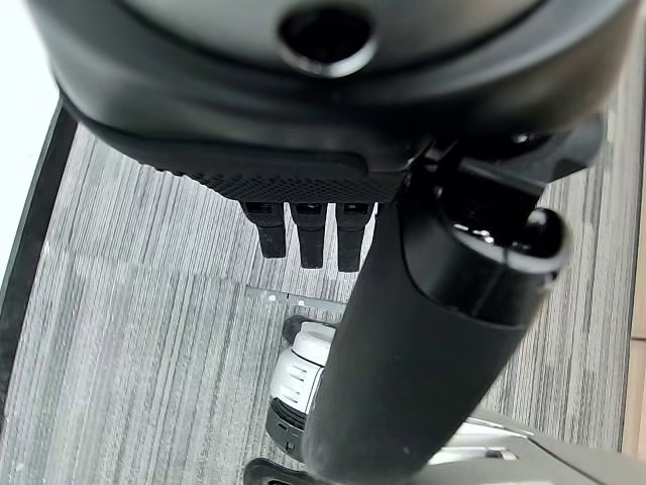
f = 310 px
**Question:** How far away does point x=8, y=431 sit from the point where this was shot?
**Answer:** 445 mm

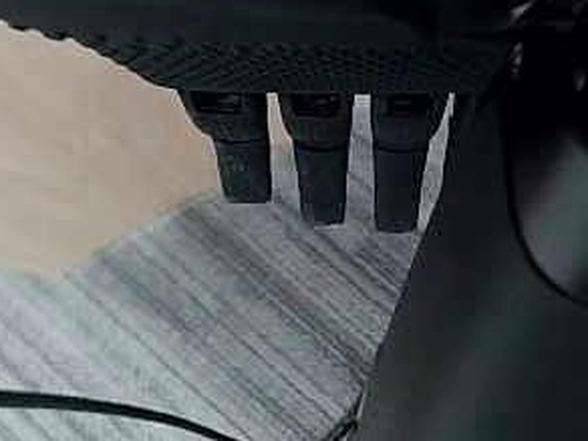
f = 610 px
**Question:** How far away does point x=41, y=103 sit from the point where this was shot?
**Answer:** 345 mm

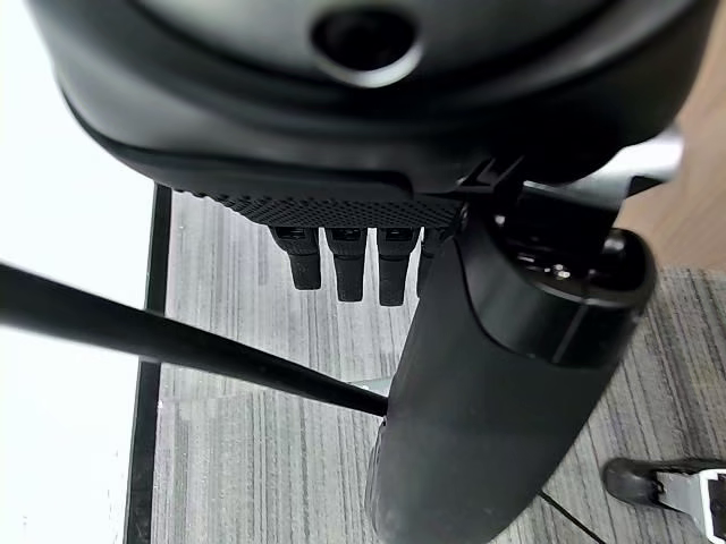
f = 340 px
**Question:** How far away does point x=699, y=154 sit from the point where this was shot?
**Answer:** 280 mm

